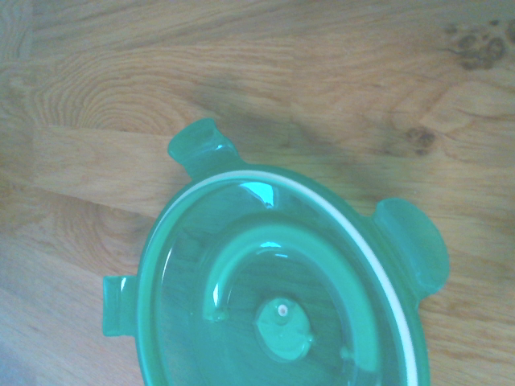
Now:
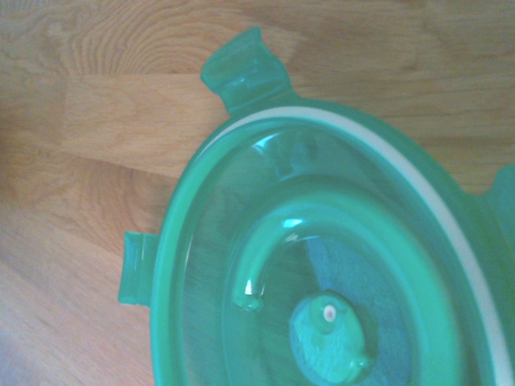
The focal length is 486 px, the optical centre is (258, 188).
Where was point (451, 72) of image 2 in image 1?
[308, 151]
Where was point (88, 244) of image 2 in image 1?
[66, 264]
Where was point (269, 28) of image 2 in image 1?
[193, 106]
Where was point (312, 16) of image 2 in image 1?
[222, 101]
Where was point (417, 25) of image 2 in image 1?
[287, 117]
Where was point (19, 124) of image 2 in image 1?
out of view
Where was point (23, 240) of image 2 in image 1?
[7, 261]
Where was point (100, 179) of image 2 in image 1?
[71, 211]
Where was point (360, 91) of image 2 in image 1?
[256, 157]
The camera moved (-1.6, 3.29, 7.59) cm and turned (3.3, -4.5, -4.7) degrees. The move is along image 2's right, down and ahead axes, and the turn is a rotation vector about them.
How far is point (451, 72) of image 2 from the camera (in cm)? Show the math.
Match in image 1: (308, 151)
Lens distortion: small
With the camera's turn undone = (308, 151) rotated by (-3.3, 4.5, 4.7) degrees = (349, 185)
Disparity in y = 185 - 72 = 113 px
Pixels from centre = 185 - 188 = -3 px
Depth = (focal length * move down - pixels from centre * move ahead) / disparity = (486 * 3.29 - (-3) * 7.59) / 113 = (1598.94 - (-22.77)) / 113 = 1621.71 / 113 = 14.4 cm
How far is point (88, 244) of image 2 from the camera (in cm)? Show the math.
Match in image 1: (66, 264)
Lens distortion: small
With the camera's turn undone = (66, 264) rotated by (-3.3, 4.5, 4.7) degrees = (101, 276)
Disparity in y = 276 - 244 = 32 px
Pixels from centre = 276 - 188 = 88 px
Depth = (focal length * move down - pixels from centre * move ahead) / disparity = (486 * 3.29 - 88 * 7.59) / 32 = (1598.94 - 667.92) / 32 = 931.02 / 32 = 29.1 cm
